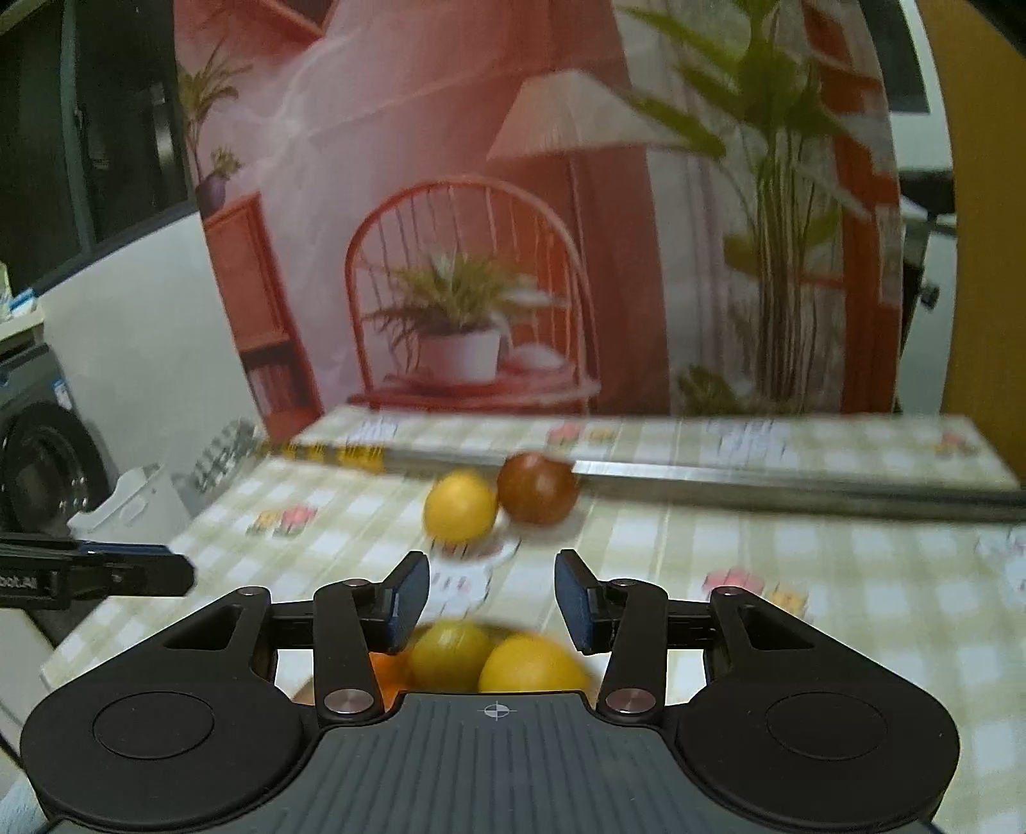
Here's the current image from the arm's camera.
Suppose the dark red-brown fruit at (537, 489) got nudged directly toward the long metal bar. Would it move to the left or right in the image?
right
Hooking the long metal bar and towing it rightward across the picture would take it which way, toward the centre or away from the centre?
away from the centre
